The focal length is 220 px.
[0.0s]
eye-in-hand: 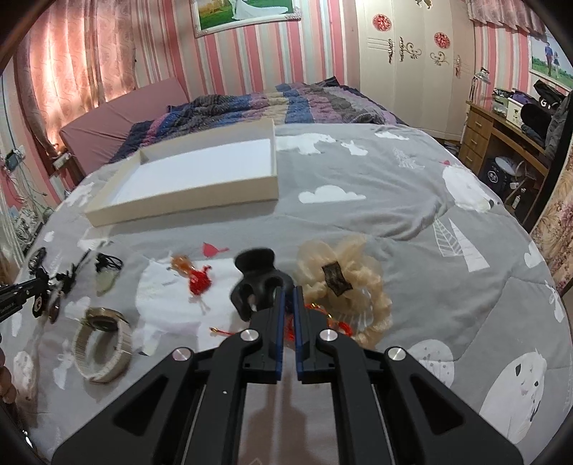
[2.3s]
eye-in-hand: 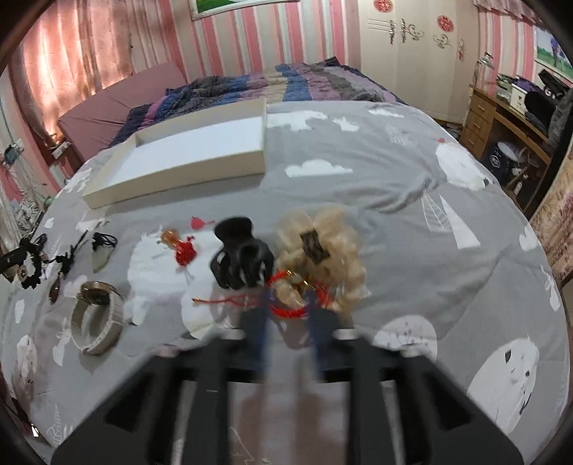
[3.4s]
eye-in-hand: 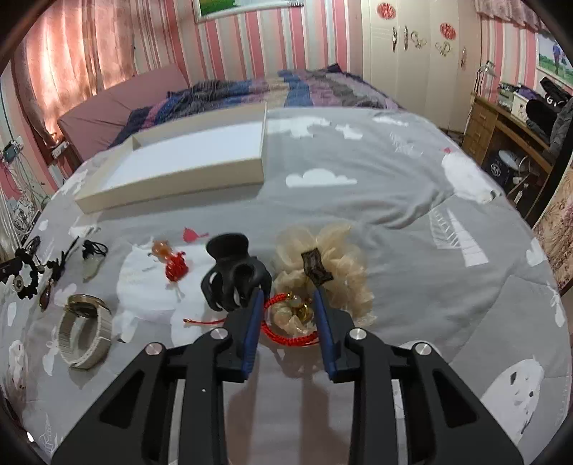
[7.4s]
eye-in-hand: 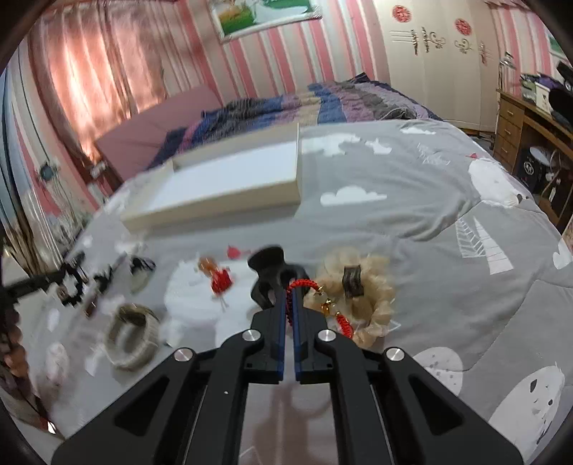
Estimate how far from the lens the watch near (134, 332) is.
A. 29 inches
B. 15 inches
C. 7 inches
C
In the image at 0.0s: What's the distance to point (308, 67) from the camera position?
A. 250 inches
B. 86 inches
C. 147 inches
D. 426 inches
B
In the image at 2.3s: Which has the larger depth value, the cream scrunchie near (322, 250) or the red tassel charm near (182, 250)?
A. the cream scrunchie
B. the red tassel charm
B
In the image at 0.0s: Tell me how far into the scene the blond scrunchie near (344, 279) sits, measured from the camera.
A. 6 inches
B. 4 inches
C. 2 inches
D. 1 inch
A
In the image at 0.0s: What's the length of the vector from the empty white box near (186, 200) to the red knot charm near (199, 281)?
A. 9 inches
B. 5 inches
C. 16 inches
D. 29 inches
B
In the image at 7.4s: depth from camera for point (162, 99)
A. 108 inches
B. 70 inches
B
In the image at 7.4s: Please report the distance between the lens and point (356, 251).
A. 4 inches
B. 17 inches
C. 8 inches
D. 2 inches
C
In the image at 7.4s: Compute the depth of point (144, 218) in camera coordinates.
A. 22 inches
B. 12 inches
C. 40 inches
B
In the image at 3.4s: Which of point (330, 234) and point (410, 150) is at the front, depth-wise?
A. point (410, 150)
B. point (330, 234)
B
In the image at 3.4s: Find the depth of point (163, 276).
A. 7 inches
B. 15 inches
A
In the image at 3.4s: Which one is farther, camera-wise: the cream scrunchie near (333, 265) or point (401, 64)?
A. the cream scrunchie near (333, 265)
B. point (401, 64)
B
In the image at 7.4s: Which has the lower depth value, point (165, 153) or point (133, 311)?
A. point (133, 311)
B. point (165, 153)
A
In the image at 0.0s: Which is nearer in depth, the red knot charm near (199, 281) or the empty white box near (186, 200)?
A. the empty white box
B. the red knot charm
B
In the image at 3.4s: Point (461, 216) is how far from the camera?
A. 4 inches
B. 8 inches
B
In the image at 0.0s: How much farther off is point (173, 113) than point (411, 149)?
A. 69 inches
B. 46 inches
B
